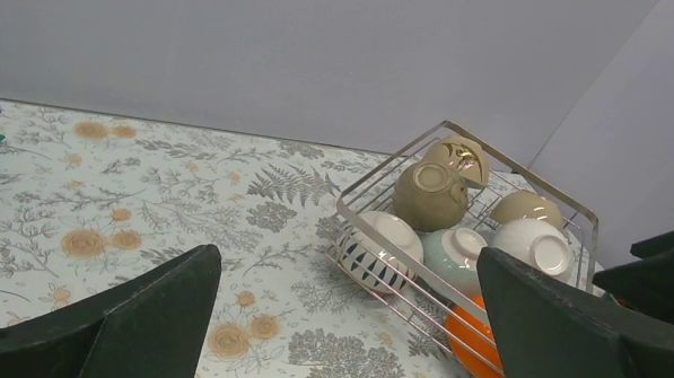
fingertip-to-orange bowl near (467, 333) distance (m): 0.39
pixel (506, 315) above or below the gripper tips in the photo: below
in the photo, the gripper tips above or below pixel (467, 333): above
